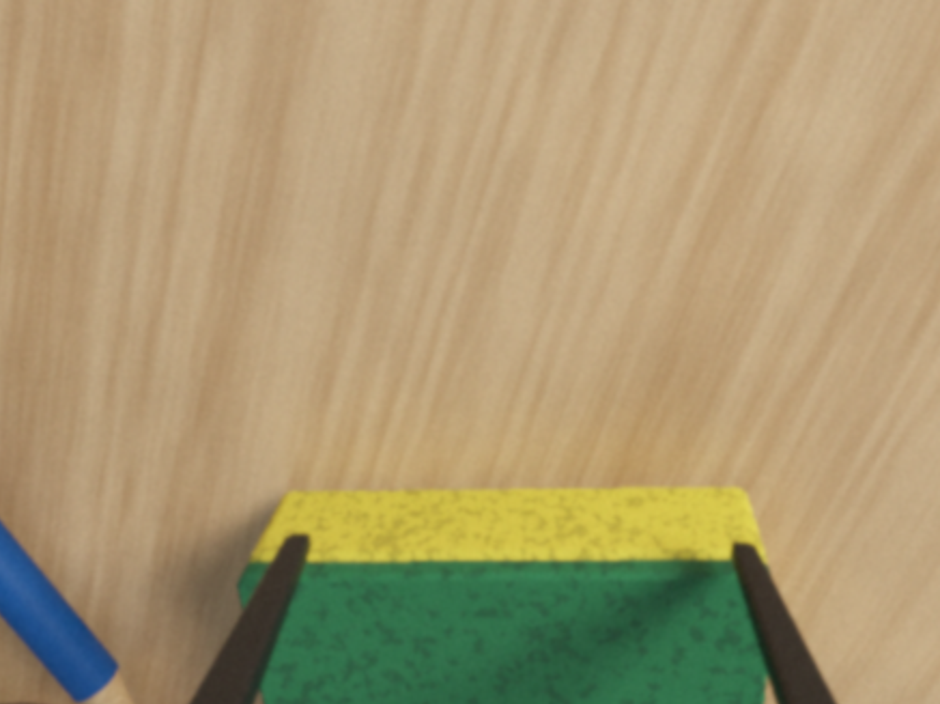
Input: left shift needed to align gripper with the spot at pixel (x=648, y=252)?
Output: no
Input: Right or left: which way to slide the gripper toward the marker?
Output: left
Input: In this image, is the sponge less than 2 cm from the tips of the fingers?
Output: no
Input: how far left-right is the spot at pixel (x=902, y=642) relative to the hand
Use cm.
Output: right: 10 cm
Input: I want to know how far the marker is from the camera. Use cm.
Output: 21 cm
